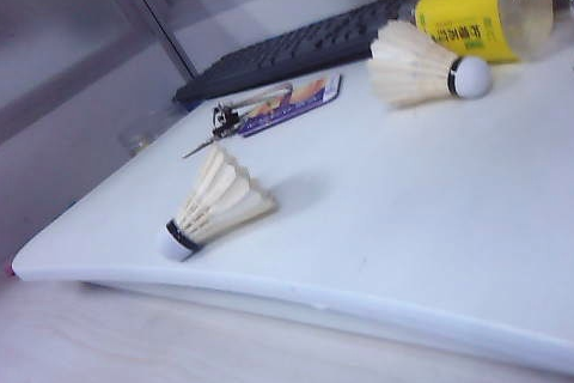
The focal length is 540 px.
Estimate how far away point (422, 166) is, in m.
0.34
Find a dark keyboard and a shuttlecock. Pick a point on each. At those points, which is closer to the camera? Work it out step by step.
Dark keyboard: at (330, 42), depth ≈ 58.8 cm
Shuttlecock: at (413, 70), depth ≈ 39.1 cm
Depths: 39.1 < 58.8
Closer: shuttlecock
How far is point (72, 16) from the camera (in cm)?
84.2
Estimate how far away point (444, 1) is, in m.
0.41
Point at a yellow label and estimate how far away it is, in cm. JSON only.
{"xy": [458, 12], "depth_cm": 39.7}
